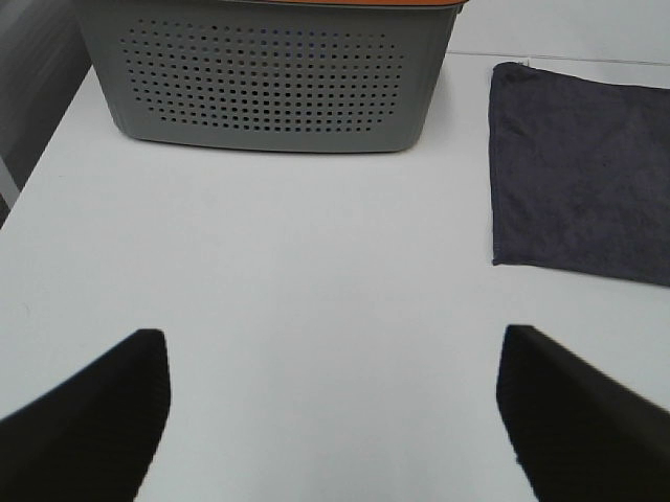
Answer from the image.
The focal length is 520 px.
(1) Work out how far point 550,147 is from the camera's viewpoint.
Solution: ~58.3 cm
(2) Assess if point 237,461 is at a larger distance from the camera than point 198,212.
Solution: no
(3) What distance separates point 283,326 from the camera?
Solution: ~40.9 cm
